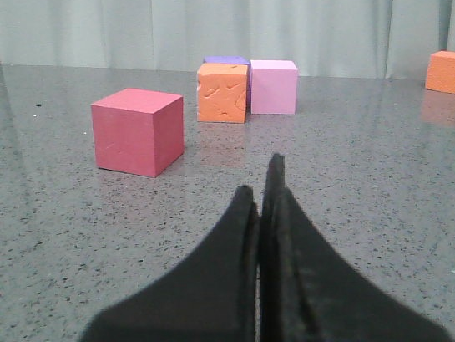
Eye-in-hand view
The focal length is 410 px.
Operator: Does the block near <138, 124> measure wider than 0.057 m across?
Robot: Yes
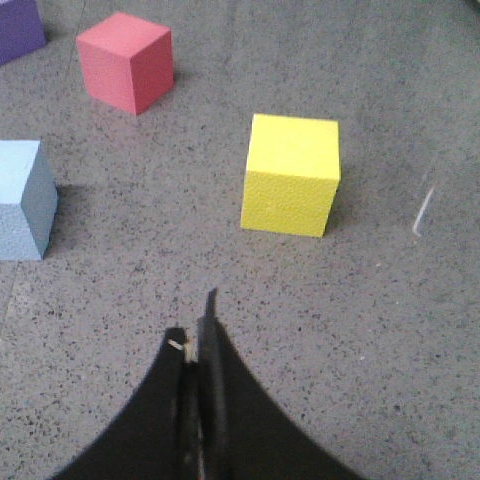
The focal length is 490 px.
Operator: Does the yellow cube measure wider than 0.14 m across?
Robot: No
